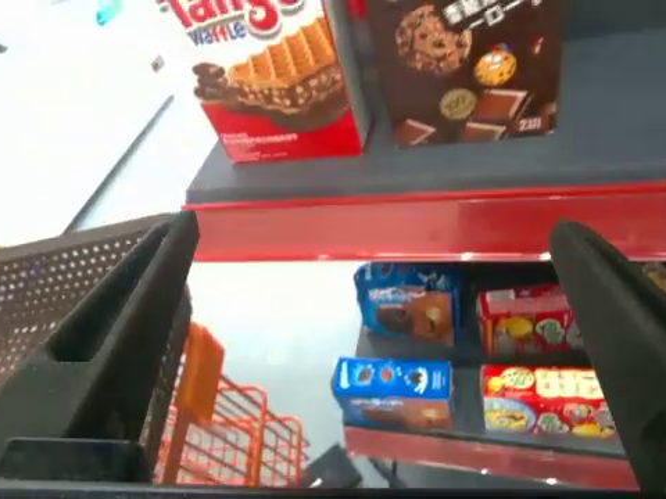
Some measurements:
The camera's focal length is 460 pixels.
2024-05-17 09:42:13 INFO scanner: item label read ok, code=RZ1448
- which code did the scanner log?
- RZ1448
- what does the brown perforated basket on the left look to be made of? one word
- Plastic
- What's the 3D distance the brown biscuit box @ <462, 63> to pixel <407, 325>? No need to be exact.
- About 46 centimetres
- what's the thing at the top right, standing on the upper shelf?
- a brown box of cookies
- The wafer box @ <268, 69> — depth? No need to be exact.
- About 26 centimetres
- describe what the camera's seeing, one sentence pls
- Boxed snacks sit on dark shelves with red edges, with baskets at the lower left and dark gripper fingers at both sides of the frame.
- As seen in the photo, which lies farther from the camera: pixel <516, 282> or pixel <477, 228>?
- Pixel <516, 282>
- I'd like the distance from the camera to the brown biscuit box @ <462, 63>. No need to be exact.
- About 23 centimetres
